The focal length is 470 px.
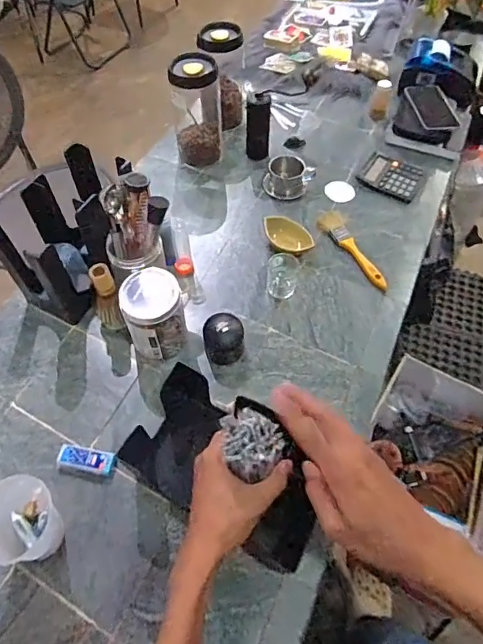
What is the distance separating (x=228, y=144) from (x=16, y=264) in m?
0.59

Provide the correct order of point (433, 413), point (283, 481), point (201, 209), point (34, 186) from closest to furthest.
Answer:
1. point (283, 481)
2. point (34, 186)
3. point (201, 209)
4. point (433, 413)

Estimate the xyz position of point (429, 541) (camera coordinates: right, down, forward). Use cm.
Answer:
(15.9, 18.1, 46.5)

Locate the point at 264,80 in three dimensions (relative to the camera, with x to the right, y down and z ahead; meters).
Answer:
(0.067, -0.676, 1.228)

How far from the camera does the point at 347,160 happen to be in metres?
1.05

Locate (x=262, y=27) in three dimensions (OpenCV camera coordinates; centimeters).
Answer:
(6.8, -93.2, 136.1)

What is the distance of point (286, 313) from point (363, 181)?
38.2cm

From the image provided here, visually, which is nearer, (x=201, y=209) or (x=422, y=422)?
(x=201, y=209)

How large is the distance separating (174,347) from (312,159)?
581mm

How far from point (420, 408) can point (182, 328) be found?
69.2 centimetres

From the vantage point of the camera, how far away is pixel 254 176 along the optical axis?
3.357 ft

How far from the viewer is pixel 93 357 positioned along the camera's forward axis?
31.18 inches

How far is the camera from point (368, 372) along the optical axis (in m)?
0.79

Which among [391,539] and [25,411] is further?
[25,411]

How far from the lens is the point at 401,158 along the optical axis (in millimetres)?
1039

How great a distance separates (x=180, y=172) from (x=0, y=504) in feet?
2.36

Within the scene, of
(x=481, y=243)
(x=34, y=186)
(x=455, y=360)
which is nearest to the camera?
(x=34, y=186)

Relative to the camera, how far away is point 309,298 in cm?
85.9

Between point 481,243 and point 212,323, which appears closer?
point 212,323

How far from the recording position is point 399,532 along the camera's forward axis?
0.46 metres

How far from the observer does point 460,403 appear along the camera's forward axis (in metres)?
1.17

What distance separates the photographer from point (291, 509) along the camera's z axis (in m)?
0.67

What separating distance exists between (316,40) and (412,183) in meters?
0.68
